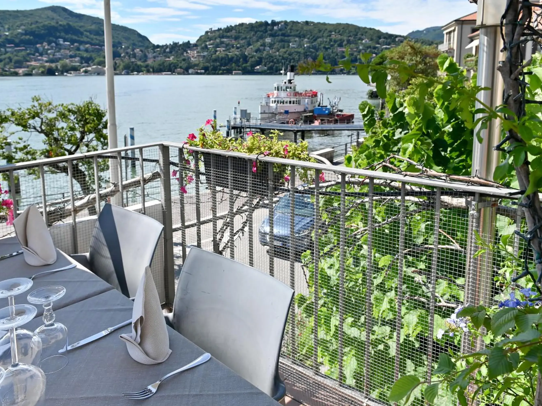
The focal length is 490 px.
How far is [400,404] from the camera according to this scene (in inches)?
75.3

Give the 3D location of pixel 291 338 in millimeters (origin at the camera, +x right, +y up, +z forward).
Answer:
(100, -653, 2350)

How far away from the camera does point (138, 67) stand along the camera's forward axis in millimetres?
21147

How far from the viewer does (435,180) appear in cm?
169

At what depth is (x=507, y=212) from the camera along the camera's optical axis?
161cm

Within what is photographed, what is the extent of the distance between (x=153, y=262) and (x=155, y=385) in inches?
72.4

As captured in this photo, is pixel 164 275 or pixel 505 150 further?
pixel 164 275

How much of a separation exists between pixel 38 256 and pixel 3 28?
20.5 m

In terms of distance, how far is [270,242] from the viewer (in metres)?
2.34

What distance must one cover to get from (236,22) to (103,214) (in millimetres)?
33641

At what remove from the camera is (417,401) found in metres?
1.94

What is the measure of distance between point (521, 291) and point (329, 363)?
3.34ft

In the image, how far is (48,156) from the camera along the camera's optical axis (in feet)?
43.8

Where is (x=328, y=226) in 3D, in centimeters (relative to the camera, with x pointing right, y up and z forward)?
(25, -10, 214)

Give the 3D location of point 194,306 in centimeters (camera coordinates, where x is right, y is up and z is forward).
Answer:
(-28, -38, 179)

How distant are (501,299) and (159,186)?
1974 millimetres

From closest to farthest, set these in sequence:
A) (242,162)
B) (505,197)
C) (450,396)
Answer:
(505,197) → (450,396) → (242,162)

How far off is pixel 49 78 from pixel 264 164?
81.9ft

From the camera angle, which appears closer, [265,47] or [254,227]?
[254,227]

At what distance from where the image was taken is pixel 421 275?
6.37 feet

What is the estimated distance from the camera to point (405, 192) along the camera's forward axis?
5.93ft

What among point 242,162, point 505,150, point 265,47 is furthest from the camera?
point 265,47

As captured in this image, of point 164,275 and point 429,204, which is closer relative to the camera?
point 429,204
